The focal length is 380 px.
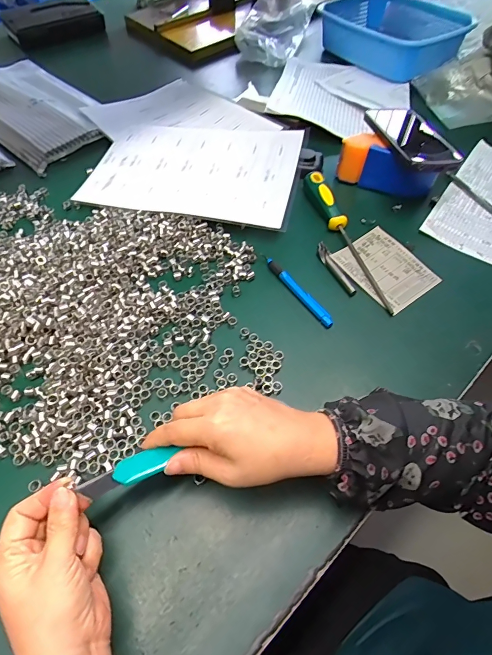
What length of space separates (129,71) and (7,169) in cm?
67.0

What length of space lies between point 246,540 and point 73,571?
131mm

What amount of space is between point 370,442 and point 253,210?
34.6 cm

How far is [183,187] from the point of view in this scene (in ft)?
1.789

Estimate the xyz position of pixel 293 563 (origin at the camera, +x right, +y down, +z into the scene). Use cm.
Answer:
(3.7, 18.8, 30.3)

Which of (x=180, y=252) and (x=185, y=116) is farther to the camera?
(x=185, y=116)

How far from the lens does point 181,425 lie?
11.10 inches

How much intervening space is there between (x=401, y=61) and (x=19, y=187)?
0.734m

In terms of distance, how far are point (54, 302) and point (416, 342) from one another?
0.409 metres

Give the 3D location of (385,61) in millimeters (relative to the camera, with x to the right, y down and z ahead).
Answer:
(285, -544, 781)

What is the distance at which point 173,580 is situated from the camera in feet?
0.972

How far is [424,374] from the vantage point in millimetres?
423

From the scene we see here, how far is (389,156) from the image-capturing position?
1.732 ft

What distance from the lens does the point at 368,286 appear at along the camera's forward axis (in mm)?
460

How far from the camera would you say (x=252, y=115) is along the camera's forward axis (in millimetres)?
645

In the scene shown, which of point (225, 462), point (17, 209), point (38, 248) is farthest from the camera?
point (17, 209)

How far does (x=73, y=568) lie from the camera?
0.246 metres

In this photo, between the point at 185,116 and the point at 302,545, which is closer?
the point at 302,545

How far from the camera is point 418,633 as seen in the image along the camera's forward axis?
0.279 metres

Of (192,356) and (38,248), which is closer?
(192,356)

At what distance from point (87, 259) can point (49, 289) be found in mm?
57

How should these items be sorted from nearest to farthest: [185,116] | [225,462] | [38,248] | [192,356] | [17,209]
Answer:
[225,462], [192,356], [38,248], [17,209], [185,116]

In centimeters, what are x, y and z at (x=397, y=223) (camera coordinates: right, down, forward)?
(22.2, -15.3, 56.1)
